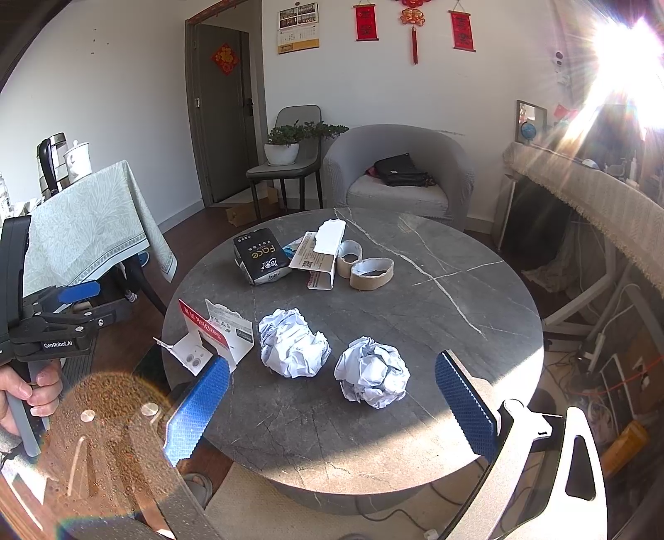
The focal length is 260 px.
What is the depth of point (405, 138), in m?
1.345
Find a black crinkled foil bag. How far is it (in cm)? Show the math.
Position in the image: (262, 257)
Endpoints: (240, 268), (279, 244)
Size in pixels = √((279 - 240)² + (268 - 244)²) = 46 px
True size ≈ 5.8 cm
Distance = focal length × true size / size in pixels = 260 × 5.8 / 46 = 32.8 cm
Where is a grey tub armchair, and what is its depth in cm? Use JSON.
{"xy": [396, 198], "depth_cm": 108.8}
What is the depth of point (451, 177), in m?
1.014
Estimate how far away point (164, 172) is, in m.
1.742
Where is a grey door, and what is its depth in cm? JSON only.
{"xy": [226, 116], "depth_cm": 211.2}
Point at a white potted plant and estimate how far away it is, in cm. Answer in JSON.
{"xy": [286, 143], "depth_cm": 129.7}
